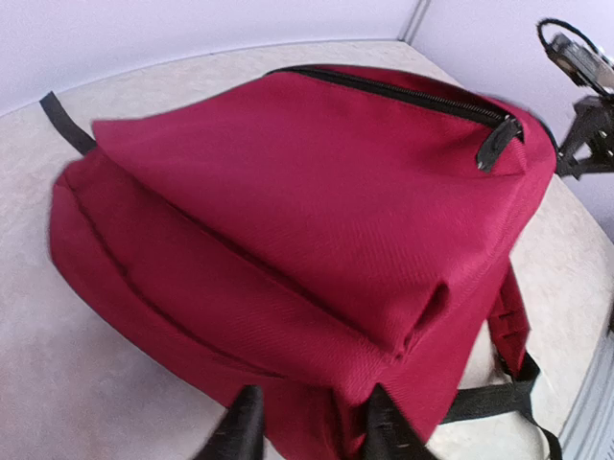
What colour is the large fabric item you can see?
Dark red
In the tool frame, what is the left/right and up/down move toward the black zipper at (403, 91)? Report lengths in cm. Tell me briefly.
5.7 cm right and 8.0 cm up in the tool frame.
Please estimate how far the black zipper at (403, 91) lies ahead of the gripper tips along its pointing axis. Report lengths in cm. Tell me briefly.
Roughly 14.1 cm.
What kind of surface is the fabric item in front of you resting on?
A pale, light-coloured flat surface
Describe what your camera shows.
A dark red fabric bag with a black zipper and black straps lies on a pale surface, with dark gripper fingers at the bottom edge and part of a black device at the upper right.
